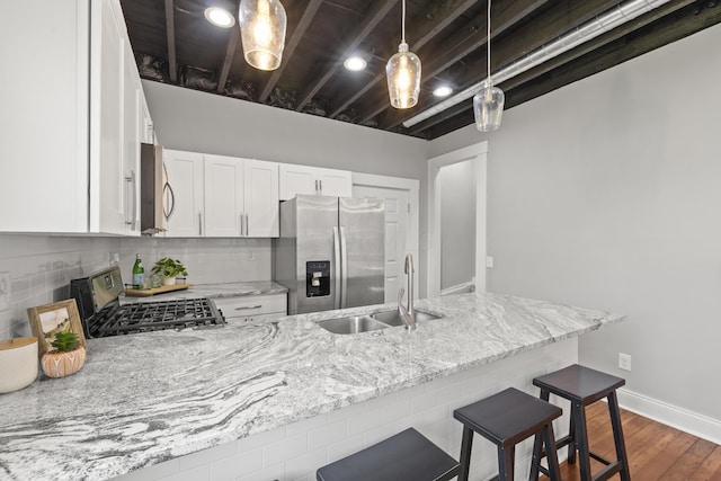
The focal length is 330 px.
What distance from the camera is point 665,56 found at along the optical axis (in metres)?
2.44

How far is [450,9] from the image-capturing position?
212cm

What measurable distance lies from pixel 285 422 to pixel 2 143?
1.05 meters

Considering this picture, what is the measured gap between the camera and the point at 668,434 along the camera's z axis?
2.28m

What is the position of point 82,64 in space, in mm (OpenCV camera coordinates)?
(-832, -527, 976)

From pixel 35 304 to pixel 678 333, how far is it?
377cm

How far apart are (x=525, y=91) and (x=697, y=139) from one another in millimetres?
1522

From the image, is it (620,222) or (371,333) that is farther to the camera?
(620,222)

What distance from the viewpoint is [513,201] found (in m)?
3.50

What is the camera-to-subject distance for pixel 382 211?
3371 mm

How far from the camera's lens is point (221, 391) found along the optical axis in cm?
91

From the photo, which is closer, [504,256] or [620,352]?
[620,352]

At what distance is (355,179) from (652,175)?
287cm

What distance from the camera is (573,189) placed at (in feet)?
9.79

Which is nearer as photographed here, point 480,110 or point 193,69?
point 480,110

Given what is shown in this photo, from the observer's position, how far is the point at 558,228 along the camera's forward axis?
3.11 metres

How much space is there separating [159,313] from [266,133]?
7.70ft

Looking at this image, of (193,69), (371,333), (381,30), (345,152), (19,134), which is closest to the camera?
(19,134)

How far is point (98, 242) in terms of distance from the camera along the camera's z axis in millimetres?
2334

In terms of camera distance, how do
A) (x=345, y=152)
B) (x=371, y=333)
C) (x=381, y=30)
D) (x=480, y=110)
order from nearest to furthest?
1. (x=371, y=333)
2. (x=480, y=110)
3. (x=381, y=30)
4. (x=345, y=152)

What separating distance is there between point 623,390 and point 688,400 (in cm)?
39

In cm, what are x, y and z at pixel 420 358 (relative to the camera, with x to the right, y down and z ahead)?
(22, 43, 118)

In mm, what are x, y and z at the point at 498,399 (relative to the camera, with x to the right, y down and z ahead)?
(625, 719, 1475)
